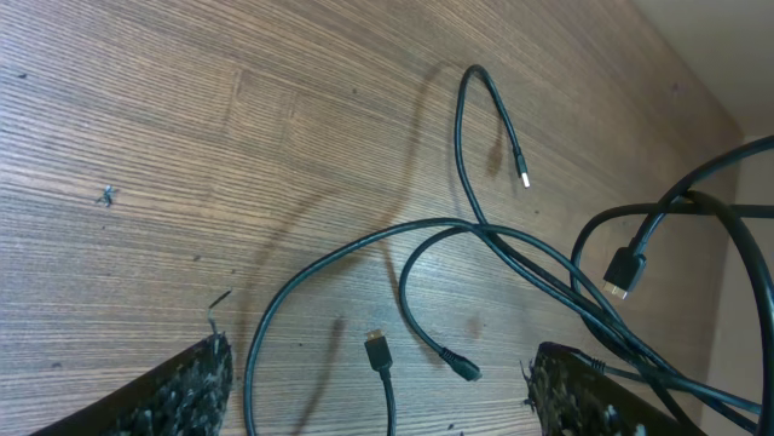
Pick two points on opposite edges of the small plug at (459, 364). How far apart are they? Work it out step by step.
Physical span ≈ 3.7 cm
Endpoints: (442, 352), (479, 377)
Apparent span = √((479 - 442)² + (377 - 352)²) = 45 px
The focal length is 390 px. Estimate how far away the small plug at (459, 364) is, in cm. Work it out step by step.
Depth = focal length · physical span / apparent span = 390 · 3.7 / 45 = 32.1 cm
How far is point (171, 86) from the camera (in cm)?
21.9
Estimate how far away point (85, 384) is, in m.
0.205
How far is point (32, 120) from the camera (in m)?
0.187
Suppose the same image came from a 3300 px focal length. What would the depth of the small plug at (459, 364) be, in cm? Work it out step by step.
Depth = focal length · physical span / apparent span = 3300 · 3.7 / 45 = 271.3 cm
